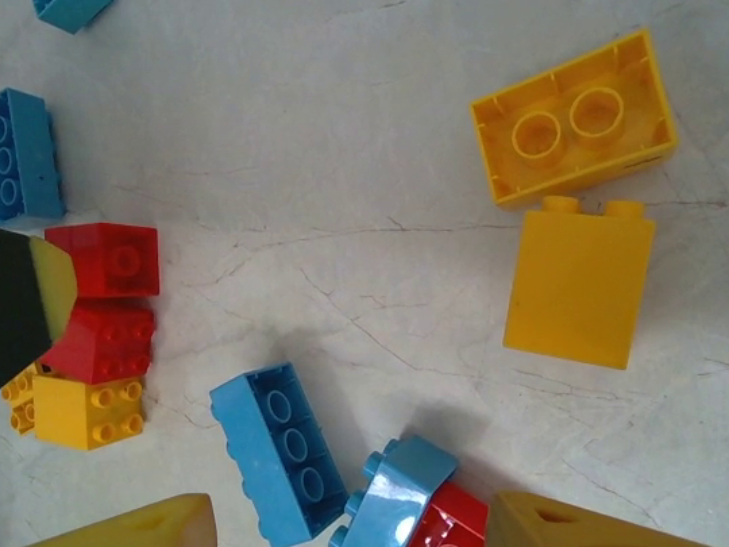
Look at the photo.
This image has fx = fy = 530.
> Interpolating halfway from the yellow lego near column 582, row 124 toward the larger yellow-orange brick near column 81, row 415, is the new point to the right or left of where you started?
Left
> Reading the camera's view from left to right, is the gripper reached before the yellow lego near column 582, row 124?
Yes
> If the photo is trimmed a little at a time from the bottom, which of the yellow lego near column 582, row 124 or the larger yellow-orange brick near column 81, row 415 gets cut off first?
The larger yellow-orange brick
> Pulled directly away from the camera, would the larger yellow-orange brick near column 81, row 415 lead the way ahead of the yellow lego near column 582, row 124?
Yes
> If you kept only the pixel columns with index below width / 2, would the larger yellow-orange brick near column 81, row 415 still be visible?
Yes
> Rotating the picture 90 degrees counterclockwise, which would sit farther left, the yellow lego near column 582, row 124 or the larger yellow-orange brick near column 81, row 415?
The yellow lego
